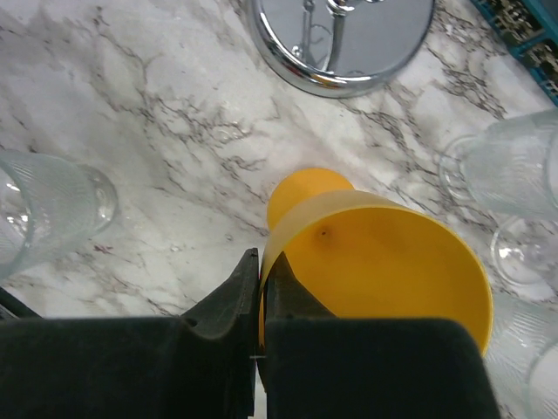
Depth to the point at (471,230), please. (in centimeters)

About 29.7 cm.

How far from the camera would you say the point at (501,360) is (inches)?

About 8.3 in.

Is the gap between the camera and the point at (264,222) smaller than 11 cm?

Nope.

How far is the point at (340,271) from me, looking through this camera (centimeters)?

About 17.2 cm.

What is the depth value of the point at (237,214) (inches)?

About 11.0 in.

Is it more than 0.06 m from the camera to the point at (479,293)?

Yep.

